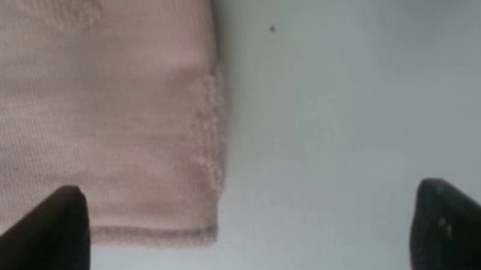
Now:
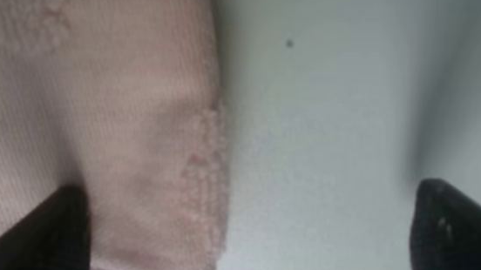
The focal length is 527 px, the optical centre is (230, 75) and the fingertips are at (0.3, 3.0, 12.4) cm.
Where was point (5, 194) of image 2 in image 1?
[45, 150]
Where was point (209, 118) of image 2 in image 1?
[209, 81]
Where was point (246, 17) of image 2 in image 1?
[238, 11]
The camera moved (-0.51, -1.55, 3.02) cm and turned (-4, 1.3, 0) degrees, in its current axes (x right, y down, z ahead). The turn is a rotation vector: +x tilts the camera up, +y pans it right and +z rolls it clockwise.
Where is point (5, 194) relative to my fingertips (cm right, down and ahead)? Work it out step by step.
In image 1: (45, 150)
Lens distortion: small
With the camera's turn undone = (45, 150) rotated by (4, -1.3, 0) degrees = (33, 113)
Shift in y = 113 - 194 = -81 px
Pixels from centre = 113 - 75 = 38 px
Depth = (focal length · move down - pixels from centre · move ahead) / shift = (527 · (-1.55) - 38 · 3.02) / (-81) = (-816.85 - 114.76) / (-81) = -931.61 / (-81) = 11.5 cm
Right of the camera = (x - centre x) · depth / focal length = (5 - 230) · 11.5 / 527 = -4.9 cm
Down from the camera = (y - centre y) · depth / focal length = (194 - 75) · 11.5 / 527 = 2.6 cm
From the fingertips = (right, down, depth) - fingertips = (-4.9, 2.6, 11.5) - (0.3, 3.0, 12.4) = (-5.2, -0.4, -0.9) cm
Between the fingers? no
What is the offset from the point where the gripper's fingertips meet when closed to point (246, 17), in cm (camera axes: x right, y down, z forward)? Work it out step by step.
In image 1: (238, 11)
Lens distortion: small
With the camera's turn undone = (238, 11) rotated by (4, -1.3, 0) degrees = (226, -27)
Shift in y = -27 - 17 = -44 px
Pixels from centre = -27 - 75 = -102 px
Depth = (focal length · move down - pixels from centre · move ahead) / shift = (527 · (-1.55) - (-102) · 3.02) / (-44) = (-816.85 - (-308.04)) / (-44) = -508.81 / (-44) = 11.6 cm
Right of the camera = (x - centre x) · depth / focal length = (246 - 230) · 11.6 / 527 = 0.4 cm
Down from the camera = (y - centre y) · depth / focal length = (17 - 75) · 11.6 / 527 = -1.3 cm
From the fingertips = (right, down, depth) - fingertips = (0.4, -1.3, 11.6) - (0.3, 3.0, 12.4) = (0.1, -4.3, -0.8) cm
Between the fingers? no
